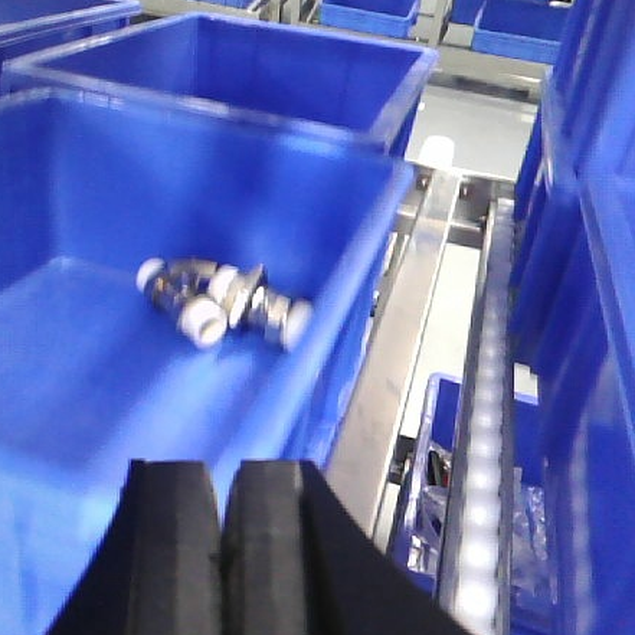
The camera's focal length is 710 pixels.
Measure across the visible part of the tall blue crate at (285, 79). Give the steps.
True span ~ 34.9 cm
Edges: (72, 43), (417, 102)
Apparent span = sqrt((417 - 72)**2 + (102 - 43)**2) = 350 px
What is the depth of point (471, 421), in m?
0.524
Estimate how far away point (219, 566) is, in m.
0.095
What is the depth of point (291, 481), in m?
0.111
